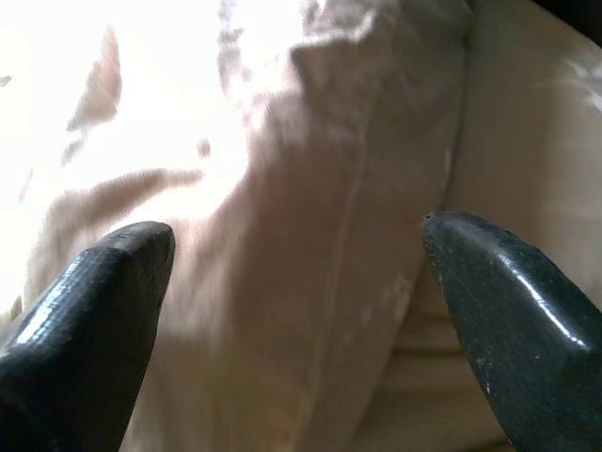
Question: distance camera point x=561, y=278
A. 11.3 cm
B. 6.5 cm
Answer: B.

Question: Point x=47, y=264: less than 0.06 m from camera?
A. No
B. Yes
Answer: A.

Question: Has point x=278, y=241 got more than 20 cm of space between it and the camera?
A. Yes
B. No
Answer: B.

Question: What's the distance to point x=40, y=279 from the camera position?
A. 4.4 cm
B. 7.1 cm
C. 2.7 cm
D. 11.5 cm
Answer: D.

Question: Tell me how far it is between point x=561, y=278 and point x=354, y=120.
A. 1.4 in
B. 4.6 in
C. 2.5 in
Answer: B.

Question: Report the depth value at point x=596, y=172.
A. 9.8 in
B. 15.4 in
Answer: A.

